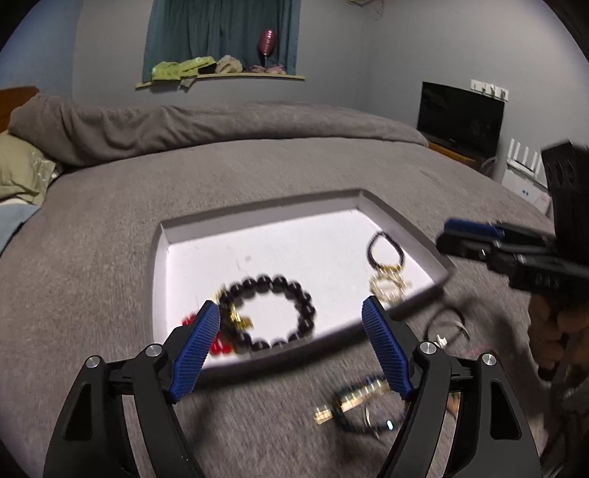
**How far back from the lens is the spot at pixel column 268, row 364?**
The camera is 0.145 m from the spot at pixel column 268, row 364.

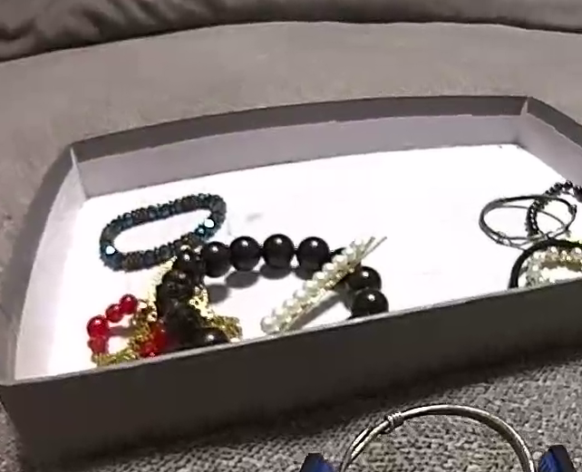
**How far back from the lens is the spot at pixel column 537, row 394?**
The camera is 0.167 m from the spot at pixel column 537, row 394.

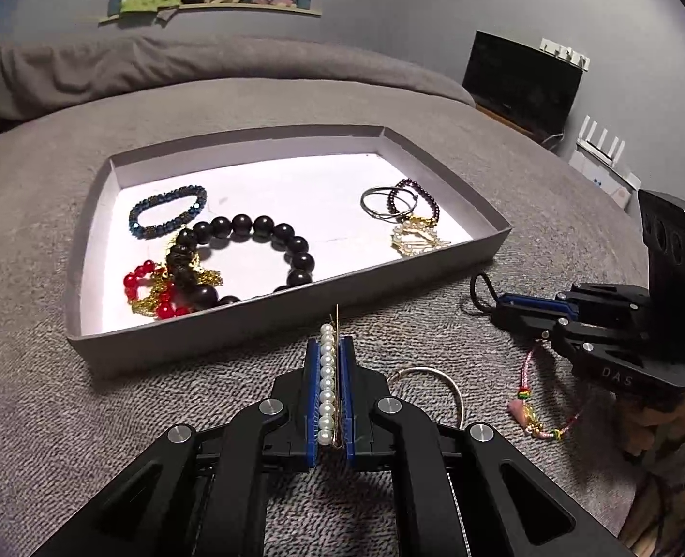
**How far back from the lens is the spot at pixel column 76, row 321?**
The camera is 0.094 m from the spot at pixel column 76, row 321.

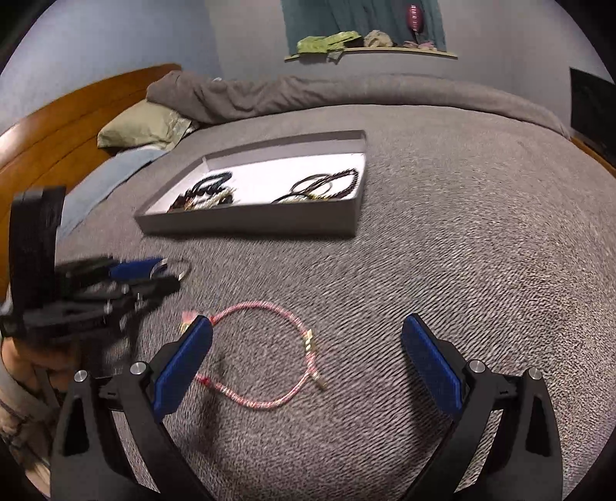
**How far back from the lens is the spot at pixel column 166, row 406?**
The camera is 0.056 m from the spot at pixel column 166, row 406.

